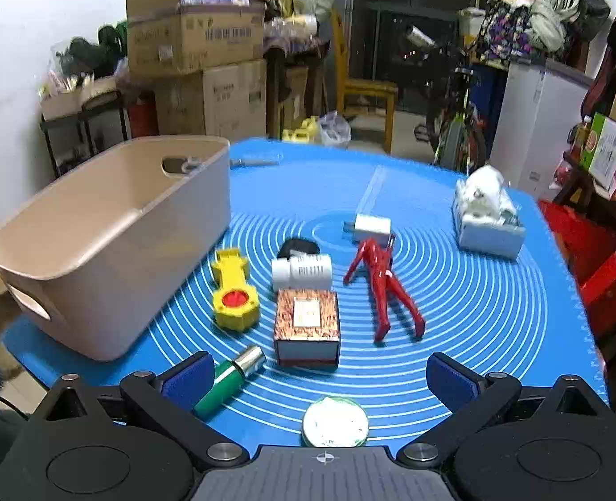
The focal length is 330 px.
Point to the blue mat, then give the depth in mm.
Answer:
[483,304], 343 mm

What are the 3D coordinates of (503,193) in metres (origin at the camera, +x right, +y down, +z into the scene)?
(0.317, -0.100, 0.474)

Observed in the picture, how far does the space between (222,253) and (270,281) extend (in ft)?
0.23

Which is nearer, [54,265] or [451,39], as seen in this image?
[54,265]

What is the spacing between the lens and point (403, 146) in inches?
87.06

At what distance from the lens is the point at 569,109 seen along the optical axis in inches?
40.99

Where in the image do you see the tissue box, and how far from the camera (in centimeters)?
(488, 220), 40.4 centimeters

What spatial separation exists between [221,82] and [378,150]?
1.34m

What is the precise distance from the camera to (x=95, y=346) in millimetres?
246

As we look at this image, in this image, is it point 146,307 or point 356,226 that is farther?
point 356,226

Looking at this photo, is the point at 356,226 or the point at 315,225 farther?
the point at 315,225

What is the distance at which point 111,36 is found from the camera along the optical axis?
931 millimetres

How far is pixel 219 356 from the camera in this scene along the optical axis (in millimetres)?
287

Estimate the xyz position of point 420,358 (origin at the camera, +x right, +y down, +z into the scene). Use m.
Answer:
(0.104, 0.100, 0.286)

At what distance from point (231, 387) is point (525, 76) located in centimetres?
183.9

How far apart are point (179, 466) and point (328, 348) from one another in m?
0.23

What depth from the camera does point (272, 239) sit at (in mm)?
440

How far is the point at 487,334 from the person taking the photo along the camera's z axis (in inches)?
12.09

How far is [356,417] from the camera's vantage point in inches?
8.68
